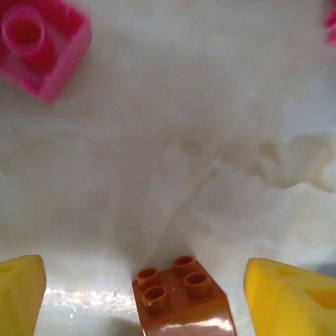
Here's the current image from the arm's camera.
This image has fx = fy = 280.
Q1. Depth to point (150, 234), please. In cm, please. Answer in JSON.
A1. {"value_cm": 12.1}

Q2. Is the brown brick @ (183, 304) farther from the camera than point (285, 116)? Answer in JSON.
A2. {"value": false}

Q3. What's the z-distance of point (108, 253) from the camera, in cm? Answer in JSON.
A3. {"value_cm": 11.7}

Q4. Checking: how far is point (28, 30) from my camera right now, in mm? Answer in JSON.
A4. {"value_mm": 86}

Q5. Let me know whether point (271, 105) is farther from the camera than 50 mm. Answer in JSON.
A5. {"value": true}

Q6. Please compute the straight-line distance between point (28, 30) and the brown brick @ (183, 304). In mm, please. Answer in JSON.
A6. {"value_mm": 107}

